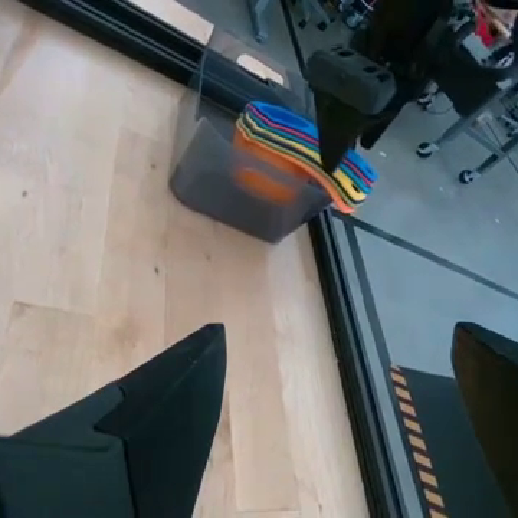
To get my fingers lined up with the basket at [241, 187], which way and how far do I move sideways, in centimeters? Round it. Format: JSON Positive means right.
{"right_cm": -5}

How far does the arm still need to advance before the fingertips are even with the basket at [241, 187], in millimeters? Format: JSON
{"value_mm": 286}

